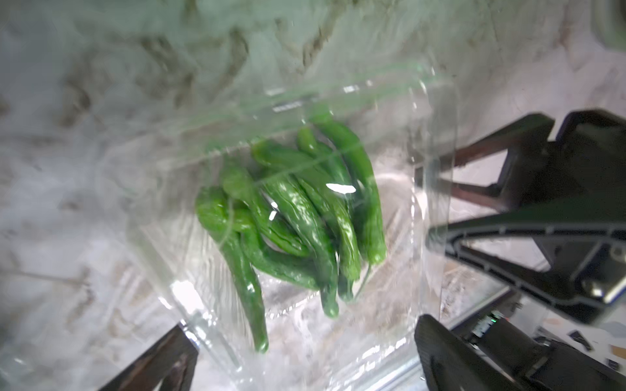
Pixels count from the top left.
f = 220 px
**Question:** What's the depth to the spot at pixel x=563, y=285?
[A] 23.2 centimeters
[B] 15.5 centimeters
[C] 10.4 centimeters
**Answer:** C

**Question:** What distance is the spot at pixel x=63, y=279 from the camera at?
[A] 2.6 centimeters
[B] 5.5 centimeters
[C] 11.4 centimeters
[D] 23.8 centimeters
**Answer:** C

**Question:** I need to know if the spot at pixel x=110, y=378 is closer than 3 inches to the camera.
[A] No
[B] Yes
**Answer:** A

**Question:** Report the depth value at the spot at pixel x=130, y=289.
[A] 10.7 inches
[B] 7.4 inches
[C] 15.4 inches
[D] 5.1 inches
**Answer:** D

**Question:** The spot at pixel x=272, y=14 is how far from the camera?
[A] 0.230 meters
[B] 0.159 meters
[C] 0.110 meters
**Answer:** C

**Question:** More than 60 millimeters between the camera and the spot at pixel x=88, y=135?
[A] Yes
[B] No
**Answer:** A

